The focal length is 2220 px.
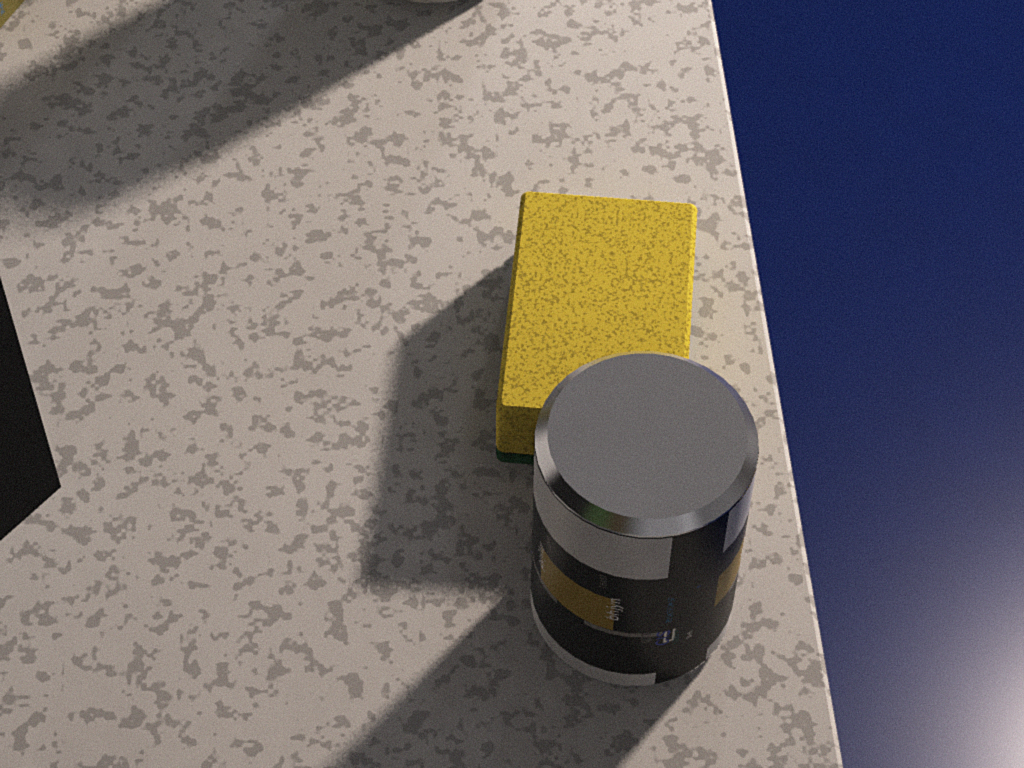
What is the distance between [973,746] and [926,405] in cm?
33.4

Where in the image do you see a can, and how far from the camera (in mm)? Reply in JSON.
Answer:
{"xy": [639, 515], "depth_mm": 710}

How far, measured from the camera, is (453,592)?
2.691 feet

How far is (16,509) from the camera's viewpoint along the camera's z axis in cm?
72.8

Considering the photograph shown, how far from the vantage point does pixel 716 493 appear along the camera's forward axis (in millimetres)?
715

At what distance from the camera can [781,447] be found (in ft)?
2.818

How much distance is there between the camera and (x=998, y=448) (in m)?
1.947

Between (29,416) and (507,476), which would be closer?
(29,416)

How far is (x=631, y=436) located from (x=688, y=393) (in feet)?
0.086

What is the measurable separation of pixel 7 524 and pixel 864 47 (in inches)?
64.40

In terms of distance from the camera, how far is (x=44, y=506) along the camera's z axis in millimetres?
841

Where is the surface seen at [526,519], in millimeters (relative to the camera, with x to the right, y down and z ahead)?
(5, 51, 839)

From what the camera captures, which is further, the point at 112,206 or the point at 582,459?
the point at 112,206

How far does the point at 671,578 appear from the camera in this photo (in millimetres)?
734

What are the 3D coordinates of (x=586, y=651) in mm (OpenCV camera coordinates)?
(26, 94, 781)

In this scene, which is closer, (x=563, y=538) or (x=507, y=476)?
(x=563, y=538)

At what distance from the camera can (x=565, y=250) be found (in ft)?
2.850
